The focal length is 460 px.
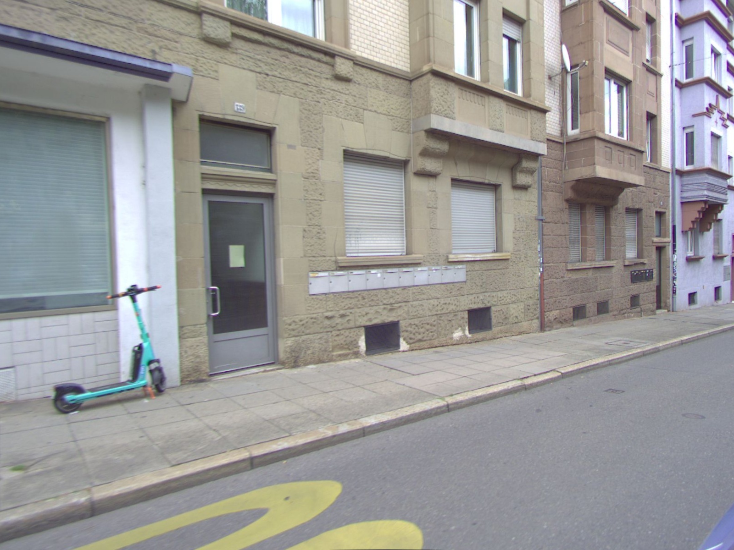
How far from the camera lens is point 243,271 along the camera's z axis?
7771 millimetres

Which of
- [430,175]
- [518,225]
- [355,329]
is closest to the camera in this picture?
[355,329]

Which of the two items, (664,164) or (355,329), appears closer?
(355,329)

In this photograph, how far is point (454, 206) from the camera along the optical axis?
367 inches

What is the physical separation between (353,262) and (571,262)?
703 centimetres

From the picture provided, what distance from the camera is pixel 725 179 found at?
17.6 metres

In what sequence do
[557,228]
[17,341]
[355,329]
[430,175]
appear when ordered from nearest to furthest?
1. [17,341]
2. [355,329]
3. [430,175]
4. [557,228]

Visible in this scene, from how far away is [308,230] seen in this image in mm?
7026

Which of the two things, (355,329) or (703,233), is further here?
(703,233)

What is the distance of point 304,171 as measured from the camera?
6.96m

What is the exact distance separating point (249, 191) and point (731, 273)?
949 inches

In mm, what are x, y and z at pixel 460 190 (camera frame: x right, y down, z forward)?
(1944, -1685, 9399)

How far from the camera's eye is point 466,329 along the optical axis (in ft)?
30.5

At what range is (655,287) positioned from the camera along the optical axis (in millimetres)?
15349

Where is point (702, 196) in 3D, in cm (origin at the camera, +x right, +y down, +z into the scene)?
(1278, -286, 1674)

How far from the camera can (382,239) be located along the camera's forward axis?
26.8 ft

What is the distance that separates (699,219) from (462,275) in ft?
51.1

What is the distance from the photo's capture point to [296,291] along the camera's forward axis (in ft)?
22.5

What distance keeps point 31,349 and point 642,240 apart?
1637cm

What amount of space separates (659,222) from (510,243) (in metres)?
9.97

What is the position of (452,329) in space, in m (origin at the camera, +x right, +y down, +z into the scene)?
(1.70, 1.05, 9.00)

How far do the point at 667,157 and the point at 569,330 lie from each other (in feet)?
31.0

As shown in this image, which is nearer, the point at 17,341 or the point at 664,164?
the point at 17,341
